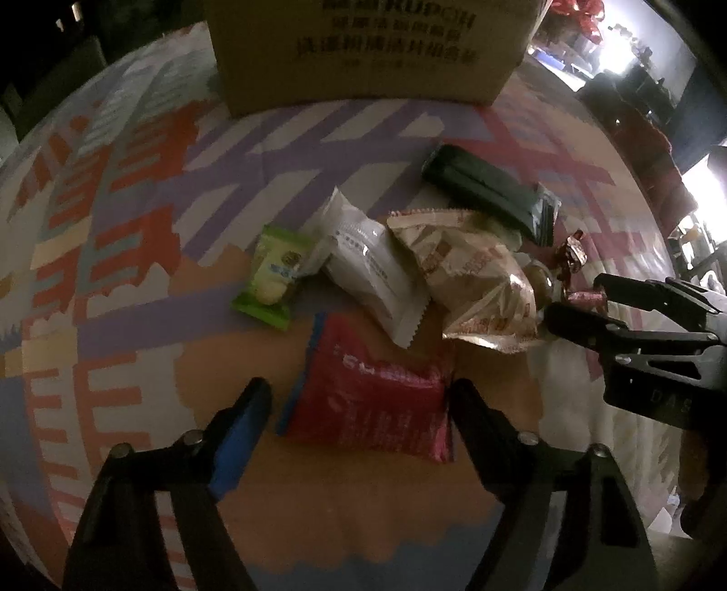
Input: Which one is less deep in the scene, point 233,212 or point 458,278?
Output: point 458,278
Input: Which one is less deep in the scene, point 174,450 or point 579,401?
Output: point 174,450
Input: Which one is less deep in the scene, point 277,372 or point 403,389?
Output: point 403,389
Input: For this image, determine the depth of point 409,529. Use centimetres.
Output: 10.6 cm
